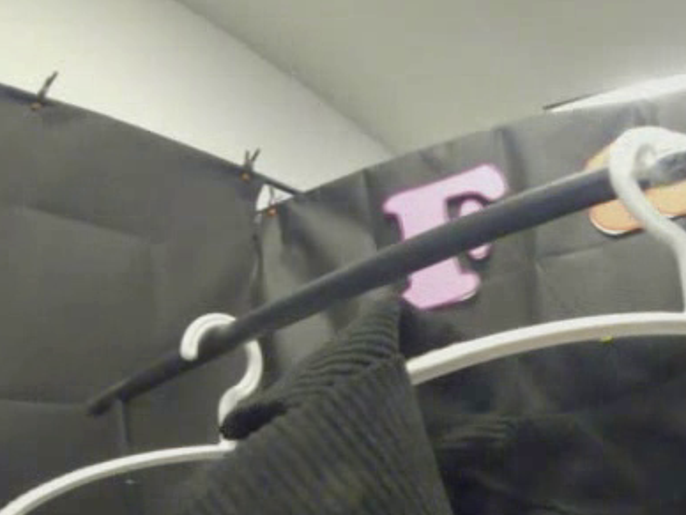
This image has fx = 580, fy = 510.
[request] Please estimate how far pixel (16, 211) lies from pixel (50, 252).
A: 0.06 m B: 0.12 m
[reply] B: 0.12 m
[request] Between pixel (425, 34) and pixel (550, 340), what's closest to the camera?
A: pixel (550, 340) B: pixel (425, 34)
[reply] A: pixel (550, 340)
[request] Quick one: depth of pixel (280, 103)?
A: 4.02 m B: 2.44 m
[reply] B: 2.44 m
